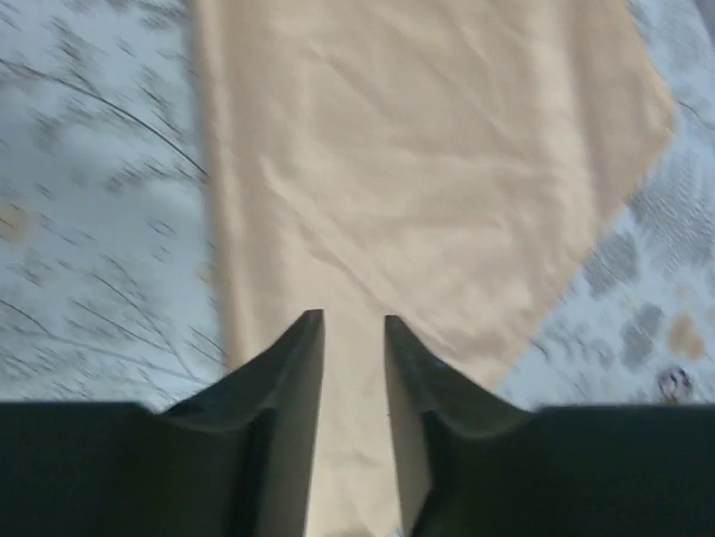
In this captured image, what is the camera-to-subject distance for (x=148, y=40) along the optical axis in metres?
0.19

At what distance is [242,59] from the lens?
0.669 feet

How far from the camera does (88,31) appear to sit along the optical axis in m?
0.18

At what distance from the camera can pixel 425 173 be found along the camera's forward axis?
0.26 meters

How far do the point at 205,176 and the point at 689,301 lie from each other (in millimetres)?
435

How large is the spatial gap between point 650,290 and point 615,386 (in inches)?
3.41

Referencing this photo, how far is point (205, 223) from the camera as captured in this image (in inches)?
8.37

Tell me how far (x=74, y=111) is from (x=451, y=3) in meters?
0.19

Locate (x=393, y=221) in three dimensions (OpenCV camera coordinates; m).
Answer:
(0.020, -0.026, 0.259)

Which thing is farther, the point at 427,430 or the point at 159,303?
the point at 159,303

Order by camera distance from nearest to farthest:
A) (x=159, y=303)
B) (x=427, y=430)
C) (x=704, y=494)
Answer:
(x=704, y=494) → (x=427, y=430) → (x=159, y=303)

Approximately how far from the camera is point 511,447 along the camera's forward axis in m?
0.04

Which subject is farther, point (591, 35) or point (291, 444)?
point (591, 35)

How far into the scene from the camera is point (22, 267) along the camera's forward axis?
0.18 m

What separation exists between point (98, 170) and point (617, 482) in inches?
8.12

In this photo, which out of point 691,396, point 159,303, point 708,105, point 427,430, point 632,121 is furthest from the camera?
point 691,396

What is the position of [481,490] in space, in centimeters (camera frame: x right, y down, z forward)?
(1.3, 2.3, 4.9)

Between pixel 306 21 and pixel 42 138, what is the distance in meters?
0.12

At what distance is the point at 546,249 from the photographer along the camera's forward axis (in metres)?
0.32

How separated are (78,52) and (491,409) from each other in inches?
7.60

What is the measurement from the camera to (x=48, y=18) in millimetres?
170

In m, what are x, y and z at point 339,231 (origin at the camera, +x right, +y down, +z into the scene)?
(-0.009, -0.019, 0.245)
